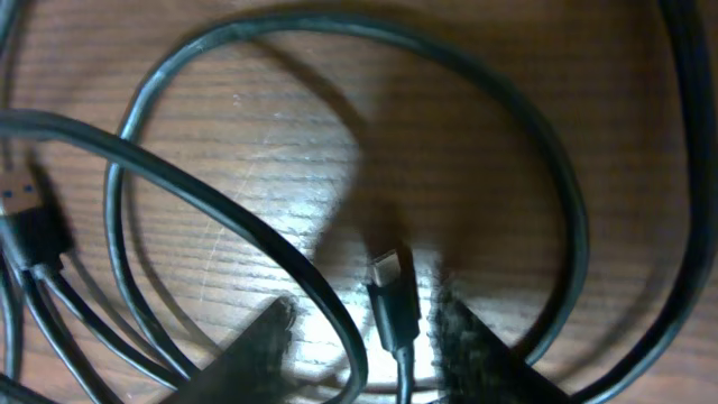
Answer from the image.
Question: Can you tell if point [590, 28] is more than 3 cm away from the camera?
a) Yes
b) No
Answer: a) Yes

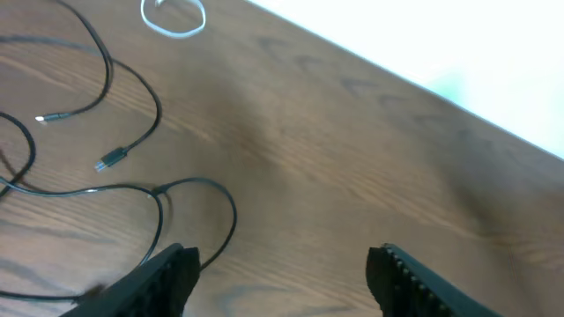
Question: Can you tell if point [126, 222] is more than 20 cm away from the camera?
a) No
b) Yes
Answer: b) Yes

